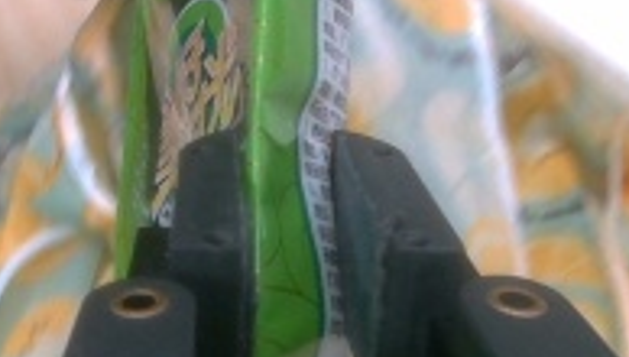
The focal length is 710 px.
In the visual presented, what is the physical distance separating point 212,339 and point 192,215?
0.015 m

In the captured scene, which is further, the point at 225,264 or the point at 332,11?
the point at 332,11

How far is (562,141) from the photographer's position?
10.08 inches

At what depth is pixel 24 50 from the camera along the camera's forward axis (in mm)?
350

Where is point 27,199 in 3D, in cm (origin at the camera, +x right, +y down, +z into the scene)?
(-10.8, 0.8, 25.4)

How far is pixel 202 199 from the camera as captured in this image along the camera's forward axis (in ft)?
0.288

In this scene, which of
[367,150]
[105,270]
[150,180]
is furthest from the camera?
[105,270]

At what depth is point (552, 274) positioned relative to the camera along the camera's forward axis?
0.757 feet

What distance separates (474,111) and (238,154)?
0.371 feet

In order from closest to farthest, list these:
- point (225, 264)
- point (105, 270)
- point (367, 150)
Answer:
1. point (225, 264)
2. point (367, 150)
3. point (105, 270)

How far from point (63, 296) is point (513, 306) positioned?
0.195 metres

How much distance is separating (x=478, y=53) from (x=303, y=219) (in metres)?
0.124

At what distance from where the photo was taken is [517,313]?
0.074 m

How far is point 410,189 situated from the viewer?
0.091 meters

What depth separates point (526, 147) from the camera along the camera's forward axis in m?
0.256

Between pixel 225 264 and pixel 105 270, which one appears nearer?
pixel 225 264

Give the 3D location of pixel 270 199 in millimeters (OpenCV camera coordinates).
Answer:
(-6, 3, 93)

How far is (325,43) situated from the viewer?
10.3 cm

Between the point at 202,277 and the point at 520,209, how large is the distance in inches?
7.42

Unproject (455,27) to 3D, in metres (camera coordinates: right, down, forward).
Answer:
(0.039, -0.043, 0.203)

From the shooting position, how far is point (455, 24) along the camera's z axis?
203 mm

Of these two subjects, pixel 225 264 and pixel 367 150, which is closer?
pixel 225 264

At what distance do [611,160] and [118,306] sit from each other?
0.211 meters
